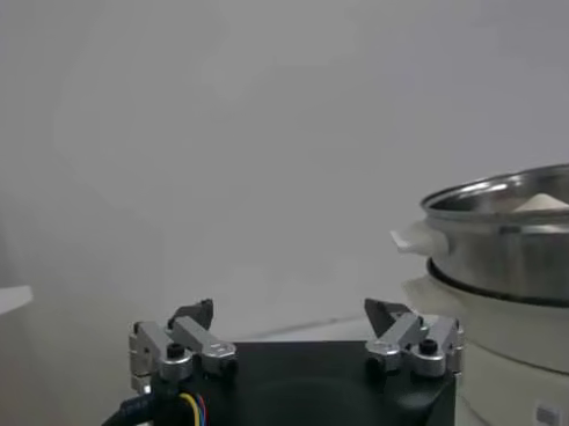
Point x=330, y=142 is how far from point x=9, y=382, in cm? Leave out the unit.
78.3
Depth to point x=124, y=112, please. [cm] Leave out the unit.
65.8
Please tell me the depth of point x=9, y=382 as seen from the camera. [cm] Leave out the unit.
73.0
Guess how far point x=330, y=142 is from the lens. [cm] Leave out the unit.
66.1
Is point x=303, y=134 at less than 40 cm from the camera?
no
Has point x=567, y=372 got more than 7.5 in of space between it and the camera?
yes
